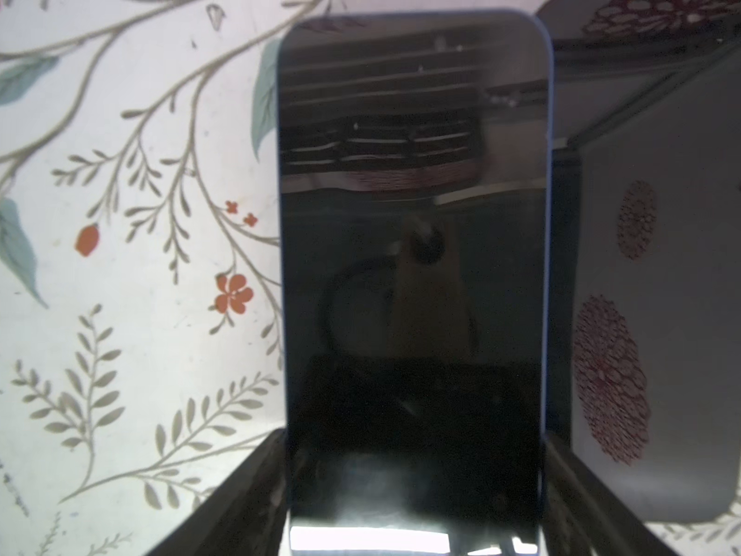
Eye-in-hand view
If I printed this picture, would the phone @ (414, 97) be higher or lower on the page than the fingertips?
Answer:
higher
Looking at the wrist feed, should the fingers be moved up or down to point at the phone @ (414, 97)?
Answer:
up
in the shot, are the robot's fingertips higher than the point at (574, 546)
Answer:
yes
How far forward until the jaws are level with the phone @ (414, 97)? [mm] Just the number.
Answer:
29
